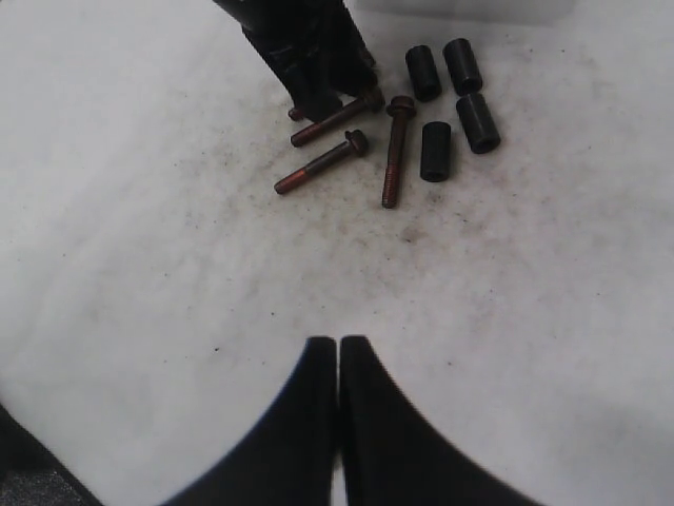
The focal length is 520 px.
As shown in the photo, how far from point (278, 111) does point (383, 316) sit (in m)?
0.186

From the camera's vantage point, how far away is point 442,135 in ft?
1.044

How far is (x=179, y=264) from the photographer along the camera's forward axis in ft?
1.284

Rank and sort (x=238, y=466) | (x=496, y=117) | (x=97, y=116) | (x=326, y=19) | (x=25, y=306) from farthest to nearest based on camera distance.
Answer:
(x=97, y=116), (x=25, y=306), (x=496, y=117), (x=326, y=19), (x=238, y=466)

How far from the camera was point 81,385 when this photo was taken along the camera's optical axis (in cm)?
39.2

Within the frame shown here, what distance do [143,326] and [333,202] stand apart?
171 millimetres

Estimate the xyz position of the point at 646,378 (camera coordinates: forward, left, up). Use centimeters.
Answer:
(24.5, -14.5, -7.1)

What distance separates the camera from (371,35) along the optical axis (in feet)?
1.272

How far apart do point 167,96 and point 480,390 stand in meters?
0.358

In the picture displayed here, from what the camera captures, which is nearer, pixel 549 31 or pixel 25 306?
pixel 549 31

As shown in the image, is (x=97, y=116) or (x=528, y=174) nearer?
(x=528, y=174)

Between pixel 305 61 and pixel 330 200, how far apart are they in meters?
0.103

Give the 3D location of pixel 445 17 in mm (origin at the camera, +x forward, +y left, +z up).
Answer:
(365, -76, 149)

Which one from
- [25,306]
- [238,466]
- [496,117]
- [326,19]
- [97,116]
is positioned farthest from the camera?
[97,116]

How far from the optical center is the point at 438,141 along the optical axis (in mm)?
317

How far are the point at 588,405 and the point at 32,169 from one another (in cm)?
51.7

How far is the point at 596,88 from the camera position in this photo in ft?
0.991

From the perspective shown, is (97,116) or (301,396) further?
(97,116)

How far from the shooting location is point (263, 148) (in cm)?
39.5

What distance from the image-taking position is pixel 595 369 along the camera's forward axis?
25.5 centimetres

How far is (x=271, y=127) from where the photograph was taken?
0.399 metres

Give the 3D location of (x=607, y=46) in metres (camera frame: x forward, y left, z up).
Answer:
(0.308, -0.160, 0.108)

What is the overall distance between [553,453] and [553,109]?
0.190 metres
